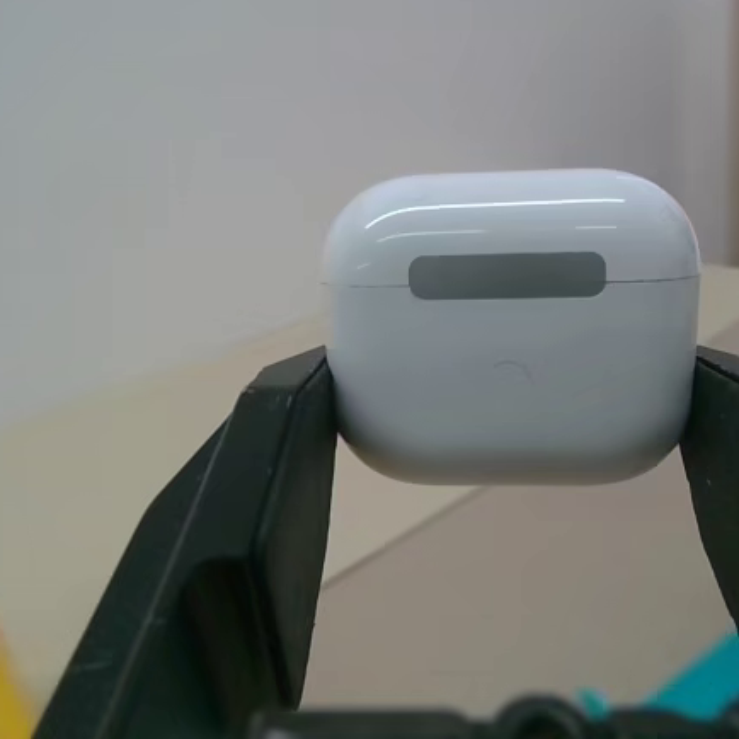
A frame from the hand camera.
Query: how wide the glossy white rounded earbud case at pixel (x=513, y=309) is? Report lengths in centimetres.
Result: 4.7 centimeters
